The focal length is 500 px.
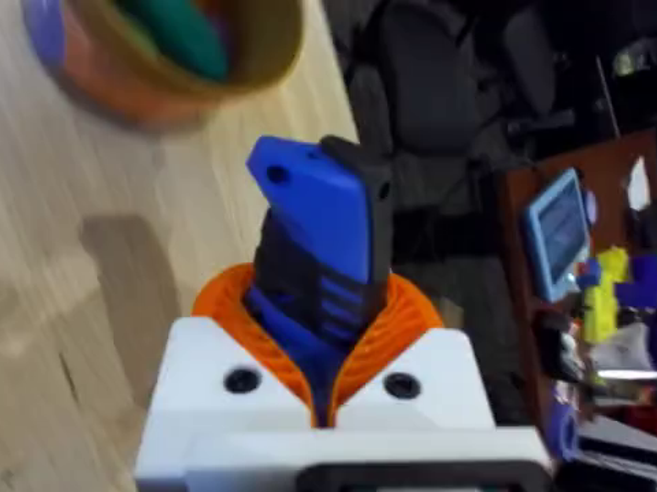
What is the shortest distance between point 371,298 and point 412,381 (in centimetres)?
3.4

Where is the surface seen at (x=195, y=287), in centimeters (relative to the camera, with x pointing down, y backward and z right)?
(2.9, -33.9, -9.1)

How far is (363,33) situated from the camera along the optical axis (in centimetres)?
130.1

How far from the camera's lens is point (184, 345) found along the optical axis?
0.510ft

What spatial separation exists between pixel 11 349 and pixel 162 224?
112 mm

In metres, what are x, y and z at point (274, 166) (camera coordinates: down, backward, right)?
(-0.025, -0.157, -0.017)

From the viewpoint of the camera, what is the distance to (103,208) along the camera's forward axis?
29.5 centimetres

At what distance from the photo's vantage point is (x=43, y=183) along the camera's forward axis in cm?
27.1

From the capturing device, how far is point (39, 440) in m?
0.262

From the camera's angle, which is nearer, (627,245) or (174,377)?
(174,377)

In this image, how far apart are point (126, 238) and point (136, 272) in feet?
0.073

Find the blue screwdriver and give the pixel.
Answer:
(314, 253)

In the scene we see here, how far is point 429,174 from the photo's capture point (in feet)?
6.520

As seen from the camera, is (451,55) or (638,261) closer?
(638,261)

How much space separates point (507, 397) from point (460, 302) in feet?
1.959

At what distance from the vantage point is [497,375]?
7.557ft

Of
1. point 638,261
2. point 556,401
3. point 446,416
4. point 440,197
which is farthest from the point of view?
point 440,197

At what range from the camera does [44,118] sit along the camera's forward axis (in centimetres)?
27.5

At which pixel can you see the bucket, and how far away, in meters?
(141, 93), 0.268 meters
